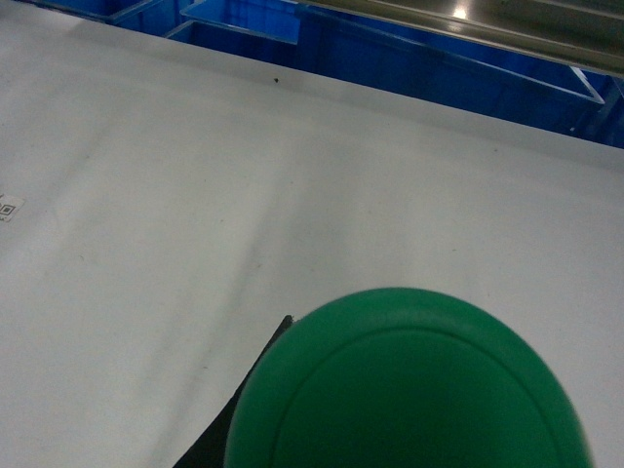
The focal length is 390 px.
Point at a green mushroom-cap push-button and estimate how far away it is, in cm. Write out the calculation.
Position in the image: (409, 391)
Edges: (249, 377), (556, 377)
Apparent span = 556 − 249 = 307 px
Real span ≈ 5.6 cm
Distance = focal length × real span ÷ apparent span = 390 × 5.6 ÷ 307 = 7.1 cm
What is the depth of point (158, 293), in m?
0.232
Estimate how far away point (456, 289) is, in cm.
25.6
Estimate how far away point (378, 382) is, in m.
0.068
